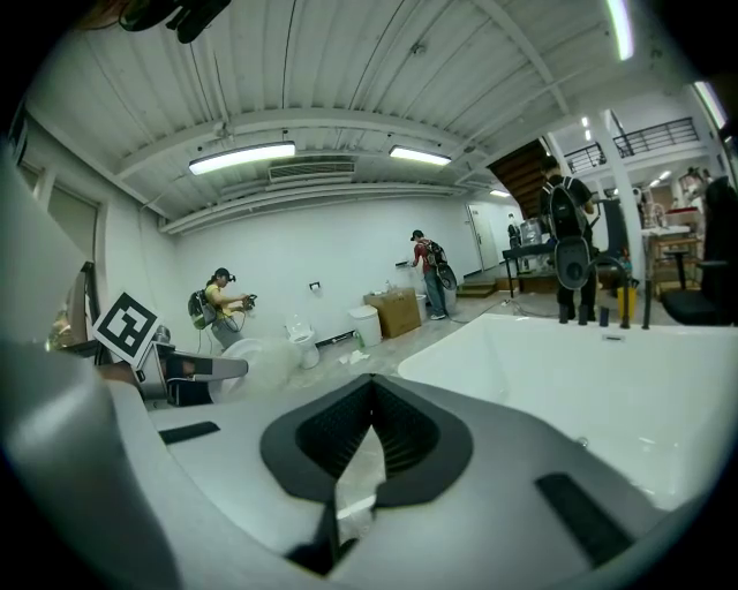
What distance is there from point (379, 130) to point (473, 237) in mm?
3745

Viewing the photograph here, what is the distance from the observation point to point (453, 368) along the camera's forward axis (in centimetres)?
80.5

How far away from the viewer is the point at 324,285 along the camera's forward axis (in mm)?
2910

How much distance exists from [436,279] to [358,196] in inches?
81.95

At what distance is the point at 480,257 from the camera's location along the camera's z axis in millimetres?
4410

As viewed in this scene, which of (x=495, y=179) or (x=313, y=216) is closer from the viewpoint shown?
(x=313, y=216)

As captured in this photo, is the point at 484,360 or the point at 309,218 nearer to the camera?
the point at 484,360

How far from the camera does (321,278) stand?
9.475 ft

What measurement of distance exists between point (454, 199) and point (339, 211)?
3.188 m

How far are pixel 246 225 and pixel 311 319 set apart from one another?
195.0cm

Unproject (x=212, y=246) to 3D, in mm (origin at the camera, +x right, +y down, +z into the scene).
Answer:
(-2582, -743, 2229)

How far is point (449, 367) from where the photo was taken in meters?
0.799

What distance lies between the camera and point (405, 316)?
2.541 metres

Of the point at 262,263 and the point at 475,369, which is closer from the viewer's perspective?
the point at 475,369

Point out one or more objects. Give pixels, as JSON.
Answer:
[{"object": "tub", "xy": [599, 373]}]

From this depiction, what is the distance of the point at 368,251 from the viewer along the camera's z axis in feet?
10.490

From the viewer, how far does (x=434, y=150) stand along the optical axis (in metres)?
2.395

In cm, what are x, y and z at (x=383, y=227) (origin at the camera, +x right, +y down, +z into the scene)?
(25.4, -125.9, 331.2)
